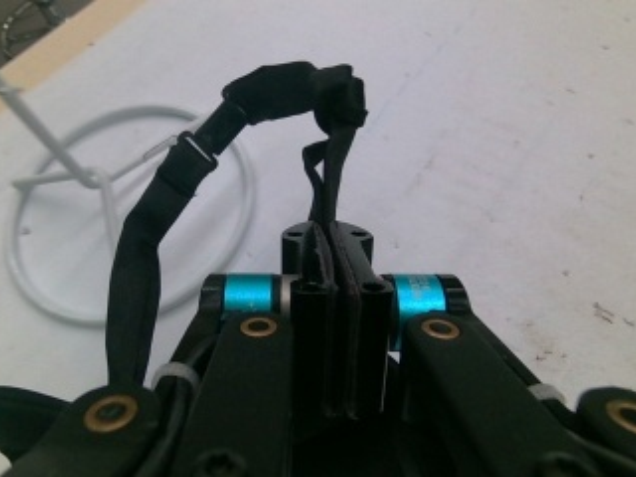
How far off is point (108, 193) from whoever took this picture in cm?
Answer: 22.4 cm
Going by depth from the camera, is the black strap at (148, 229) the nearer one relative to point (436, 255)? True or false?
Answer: true
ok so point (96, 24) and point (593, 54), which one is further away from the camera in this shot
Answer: point (96, 24)
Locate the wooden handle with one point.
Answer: not visible
